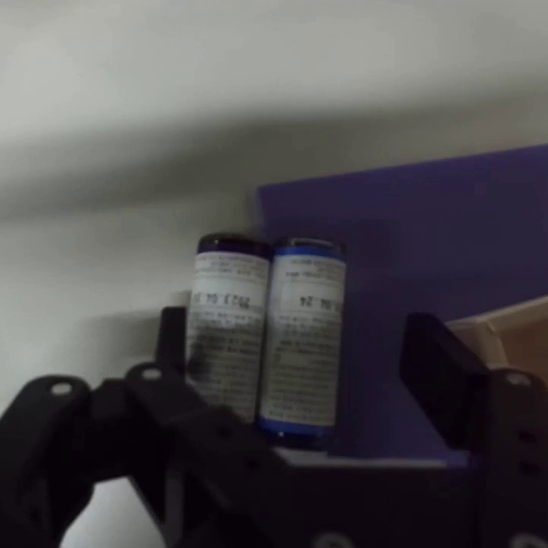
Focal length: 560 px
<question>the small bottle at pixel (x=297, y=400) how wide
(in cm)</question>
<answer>roughly 2.2 cm</answer>
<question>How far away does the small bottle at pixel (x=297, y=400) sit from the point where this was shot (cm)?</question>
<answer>roughly 16.1 cm</answer>
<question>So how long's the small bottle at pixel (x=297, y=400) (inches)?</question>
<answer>roughly 2.4 in</answer>
